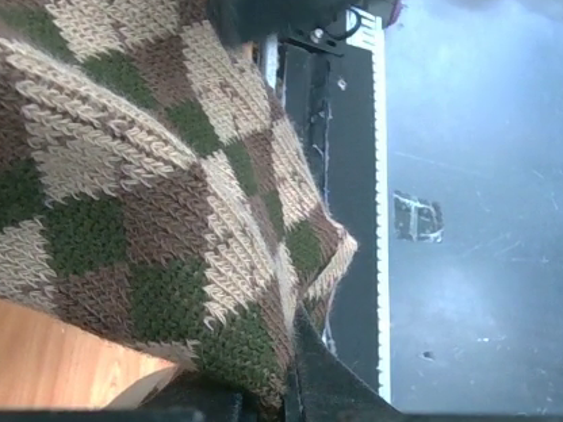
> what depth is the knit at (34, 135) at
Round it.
7 centimeters
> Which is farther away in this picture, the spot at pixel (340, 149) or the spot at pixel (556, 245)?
The spot at pixel (556, 245)
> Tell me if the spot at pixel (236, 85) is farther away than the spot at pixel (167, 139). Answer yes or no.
Yes
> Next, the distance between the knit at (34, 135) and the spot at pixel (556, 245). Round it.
66 centimeters
